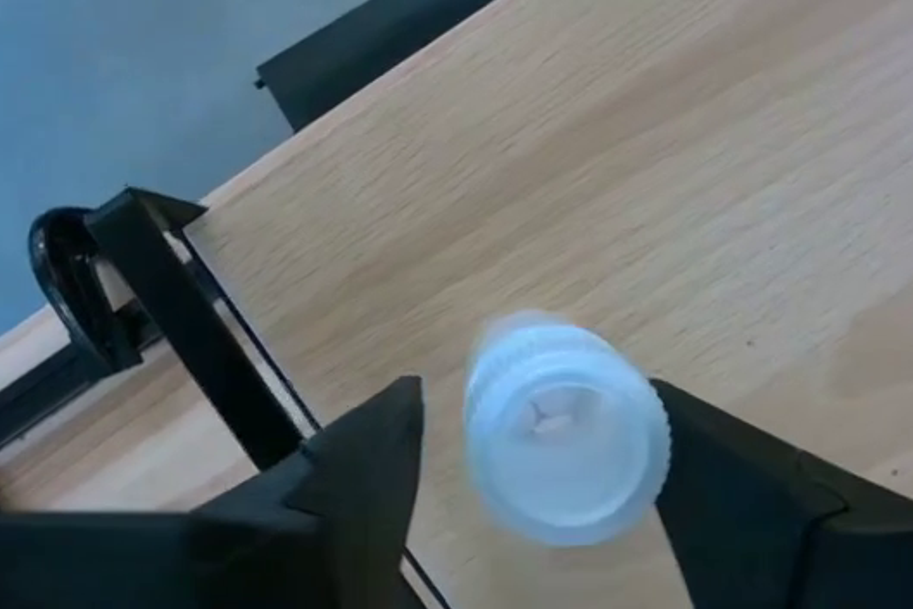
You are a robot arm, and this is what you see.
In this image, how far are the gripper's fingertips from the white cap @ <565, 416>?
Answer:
Roughly 0.027 m.
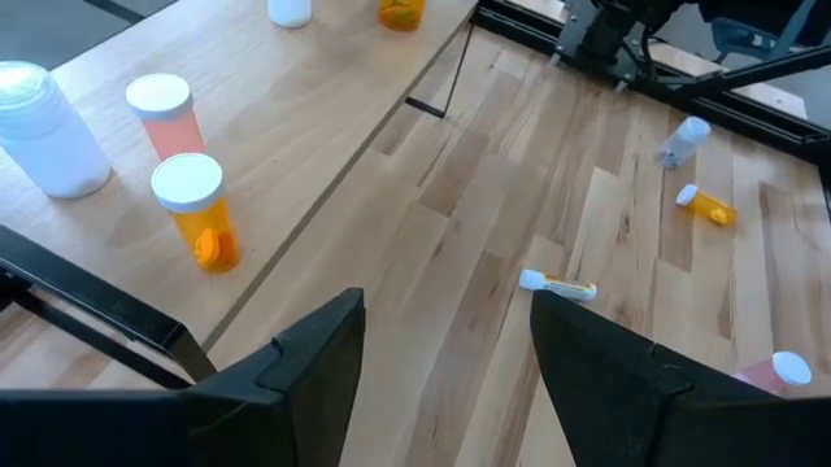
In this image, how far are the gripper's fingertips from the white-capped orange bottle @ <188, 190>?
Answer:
Roughly 0.119 m.
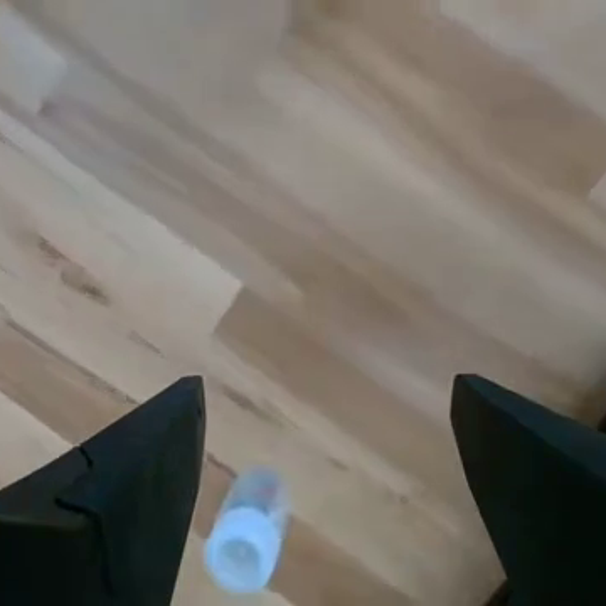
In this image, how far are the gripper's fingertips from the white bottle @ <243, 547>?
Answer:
Roughly 0.161 m.
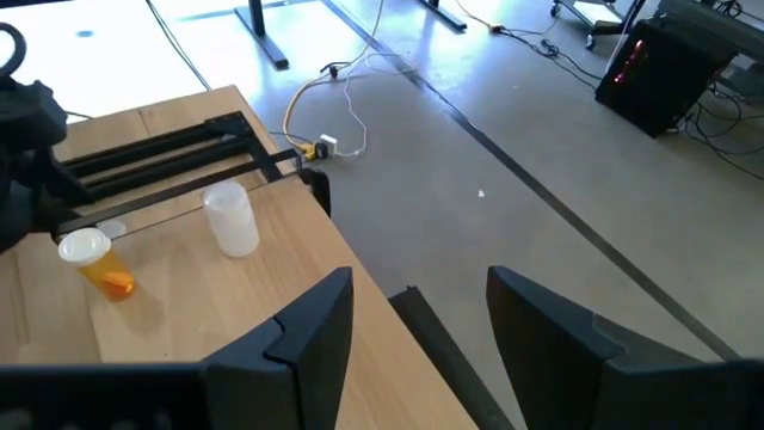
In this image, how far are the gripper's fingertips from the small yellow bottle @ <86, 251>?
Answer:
Roughly 0.255 m.
